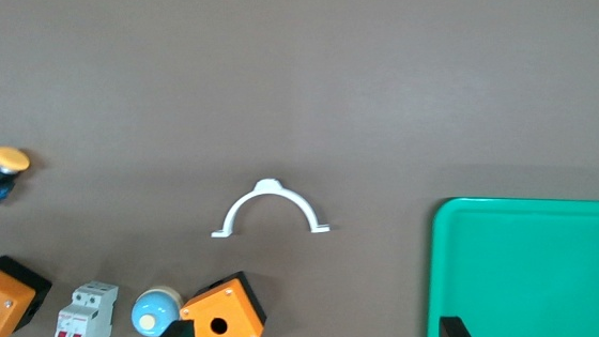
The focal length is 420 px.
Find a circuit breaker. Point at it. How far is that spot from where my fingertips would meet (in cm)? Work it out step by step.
Where the fingertips would meet: pixel (317, 325), depth ≈ 16.4 cm
Circuit breaker: pixel (85, 316), depth ≈ 49.8 cm
Ahead = object depth - fingertip depth = 49.8 - 16.4 = 33.4 cm
Right of the fingertips ≈ -30.5 cm
Down from the fingertips ≈ 11.2 cm
Total distance = √(ahead² + right² + down²) = √(33.4² + (-30.5)² + 11.2²) = 46.6 cm
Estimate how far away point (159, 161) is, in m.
0.54
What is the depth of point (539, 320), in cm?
56.6
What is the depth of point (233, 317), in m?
0.50
